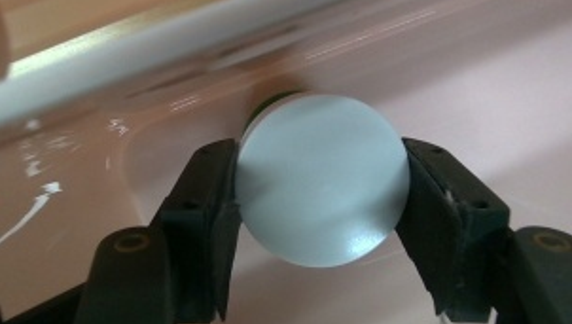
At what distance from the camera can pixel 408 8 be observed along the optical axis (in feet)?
0.497

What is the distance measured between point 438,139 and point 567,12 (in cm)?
6.9

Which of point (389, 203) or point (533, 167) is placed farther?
point (533, 167)

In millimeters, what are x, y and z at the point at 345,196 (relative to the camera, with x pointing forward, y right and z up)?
(94, 13, -8)

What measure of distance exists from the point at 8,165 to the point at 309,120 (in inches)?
4.96

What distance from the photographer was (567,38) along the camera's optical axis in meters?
0.160

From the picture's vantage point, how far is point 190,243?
0.243 feet

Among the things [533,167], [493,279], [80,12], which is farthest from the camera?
[533,167]

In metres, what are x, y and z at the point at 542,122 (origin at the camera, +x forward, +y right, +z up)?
(0.167, 0.104, 0.016)

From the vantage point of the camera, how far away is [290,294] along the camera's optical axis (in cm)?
17.4

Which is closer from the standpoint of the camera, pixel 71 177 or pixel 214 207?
pixel 214 207

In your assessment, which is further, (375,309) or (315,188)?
(375,309)

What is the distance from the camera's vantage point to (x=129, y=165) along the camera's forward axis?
0.155m

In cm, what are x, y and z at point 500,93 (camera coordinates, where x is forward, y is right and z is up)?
(16.3, 8.5, 2.7)

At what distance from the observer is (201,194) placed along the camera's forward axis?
0.079 meters

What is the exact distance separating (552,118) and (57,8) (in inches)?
7.65

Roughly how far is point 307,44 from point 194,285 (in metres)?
0.103

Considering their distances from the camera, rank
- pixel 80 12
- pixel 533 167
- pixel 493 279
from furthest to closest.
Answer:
pixel 533 167
pixel 80 12
pixel 493 279

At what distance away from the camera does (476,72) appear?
16.0 centimetres

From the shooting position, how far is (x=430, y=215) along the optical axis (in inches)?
3.36

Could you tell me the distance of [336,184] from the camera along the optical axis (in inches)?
3.67

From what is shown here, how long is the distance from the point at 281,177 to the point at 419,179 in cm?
3.0

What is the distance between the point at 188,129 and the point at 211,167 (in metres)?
0.068
